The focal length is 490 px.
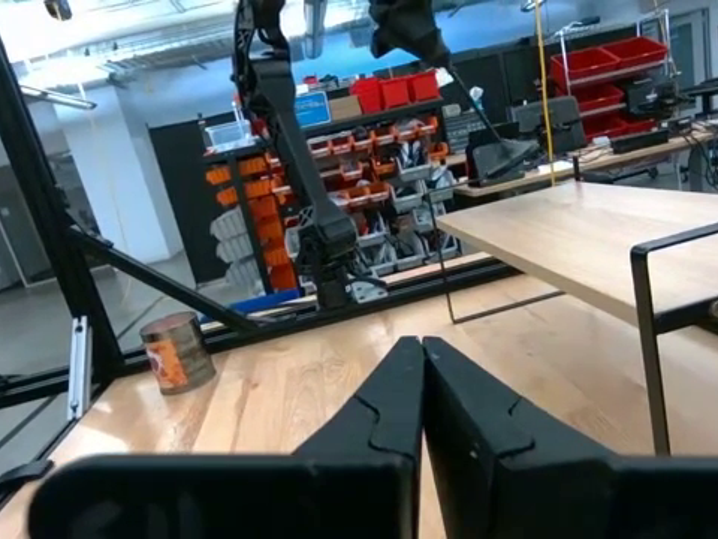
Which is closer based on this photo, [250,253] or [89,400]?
[89,400]

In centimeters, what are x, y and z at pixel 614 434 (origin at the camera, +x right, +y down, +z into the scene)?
(19.7, 12.8, 36.5)

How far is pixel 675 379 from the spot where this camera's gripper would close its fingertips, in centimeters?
41.1

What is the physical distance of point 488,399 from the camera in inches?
2.87

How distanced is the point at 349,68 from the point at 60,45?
2541 mm

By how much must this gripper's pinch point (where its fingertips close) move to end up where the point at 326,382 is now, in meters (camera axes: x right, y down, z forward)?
(-0.051, 0.114, 0.466)

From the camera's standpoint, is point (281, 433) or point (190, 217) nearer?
point (281, 433)

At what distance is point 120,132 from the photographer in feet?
15.446

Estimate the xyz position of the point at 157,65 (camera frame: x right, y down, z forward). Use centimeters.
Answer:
(-187.9, -191.0, 456.3)

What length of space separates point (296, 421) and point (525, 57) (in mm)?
4142

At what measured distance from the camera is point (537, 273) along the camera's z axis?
13.64 inches

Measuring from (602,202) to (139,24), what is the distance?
490.9 cm

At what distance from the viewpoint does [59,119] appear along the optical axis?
182.27 inches

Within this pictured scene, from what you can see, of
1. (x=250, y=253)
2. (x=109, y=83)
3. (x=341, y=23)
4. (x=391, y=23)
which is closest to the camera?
(x=391, y=23)

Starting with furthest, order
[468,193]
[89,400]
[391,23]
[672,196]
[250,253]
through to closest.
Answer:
[250,253]
[468,193]
[89,400]
[391,23]
[672,196]

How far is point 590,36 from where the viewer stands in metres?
4.261

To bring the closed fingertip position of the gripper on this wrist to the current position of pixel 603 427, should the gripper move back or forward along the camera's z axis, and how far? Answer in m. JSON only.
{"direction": "forward", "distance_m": 0.268}

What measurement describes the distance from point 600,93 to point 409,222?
267.8 centimetres

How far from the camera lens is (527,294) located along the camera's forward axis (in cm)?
69.3

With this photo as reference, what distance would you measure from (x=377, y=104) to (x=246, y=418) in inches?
83.94

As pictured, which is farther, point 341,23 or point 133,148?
point 133,148

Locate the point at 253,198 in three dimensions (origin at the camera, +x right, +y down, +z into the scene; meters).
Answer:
(-0.618, -0.417, 2.869)

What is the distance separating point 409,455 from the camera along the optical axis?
0.056 metres

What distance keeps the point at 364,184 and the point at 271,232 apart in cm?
73.3

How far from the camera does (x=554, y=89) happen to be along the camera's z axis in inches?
162.27

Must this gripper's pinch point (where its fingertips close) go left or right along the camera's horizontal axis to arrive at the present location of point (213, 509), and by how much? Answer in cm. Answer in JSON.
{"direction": "left", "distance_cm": 2.4}

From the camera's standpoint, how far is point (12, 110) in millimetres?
654
